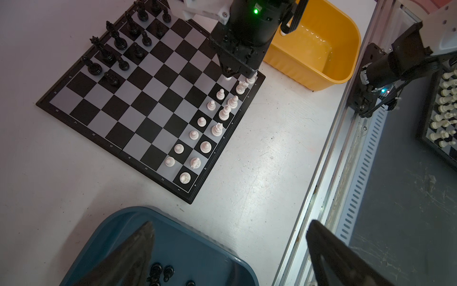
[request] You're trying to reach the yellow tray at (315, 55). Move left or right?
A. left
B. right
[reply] B.
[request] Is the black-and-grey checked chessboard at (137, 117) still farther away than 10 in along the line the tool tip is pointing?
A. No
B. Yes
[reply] A.
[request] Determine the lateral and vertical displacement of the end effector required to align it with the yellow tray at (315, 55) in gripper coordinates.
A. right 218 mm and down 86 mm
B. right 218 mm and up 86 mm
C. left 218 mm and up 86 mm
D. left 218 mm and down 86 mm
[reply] B.
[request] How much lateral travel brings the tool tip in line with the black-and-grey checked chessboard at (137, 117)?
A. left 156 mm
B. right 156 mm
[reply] A.
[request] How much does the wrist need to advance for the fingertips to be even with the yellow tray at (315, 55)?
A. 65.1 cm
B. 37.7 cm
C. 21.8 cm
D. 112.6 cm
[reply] B.
